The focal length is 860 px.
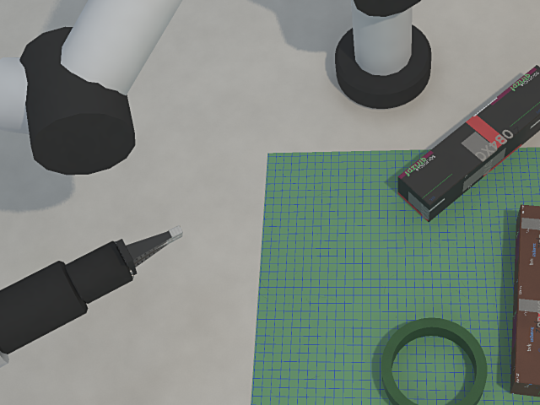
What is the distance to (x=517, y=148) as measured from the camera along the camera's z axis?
0.90 meters

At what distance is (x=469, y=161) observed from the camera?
857 millimetres

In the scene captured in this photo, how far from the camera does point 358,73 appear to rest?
931 mm

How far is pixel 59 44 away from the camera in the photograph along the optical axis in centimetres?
66.7

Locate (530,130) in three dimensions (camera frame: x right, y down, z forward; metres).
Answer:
(0.269, -0.074, 0.886)

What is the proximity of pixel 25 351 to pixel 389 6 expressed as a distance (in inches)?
19.43

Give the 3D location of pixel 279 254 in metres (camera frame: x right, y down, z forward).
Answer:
(0.010, 0.053, 0.878)

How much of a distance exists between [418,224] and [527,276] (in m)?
0.13

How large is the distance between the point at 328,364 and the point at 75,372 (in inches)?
9.82

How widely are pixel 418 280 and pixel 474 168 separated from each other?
0.410 ft

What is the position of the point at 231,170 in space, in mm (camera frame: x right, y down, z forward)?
(-42, -34, 934)

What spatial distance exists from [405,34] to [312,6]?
18.4cm

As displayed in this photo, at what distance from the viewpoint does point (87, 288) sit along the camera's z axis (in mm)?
702

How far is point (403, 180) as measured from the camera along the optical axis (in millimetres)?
857

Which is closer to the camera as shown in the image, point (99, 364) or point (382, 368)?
point (382, 368)

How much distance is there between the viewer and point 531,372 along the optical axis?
2.461ft

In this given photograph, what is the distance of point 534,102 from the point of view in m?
0.88

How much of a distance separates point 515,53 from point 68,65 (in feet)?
1.73

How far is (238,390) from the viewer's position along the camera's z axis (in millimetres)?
816
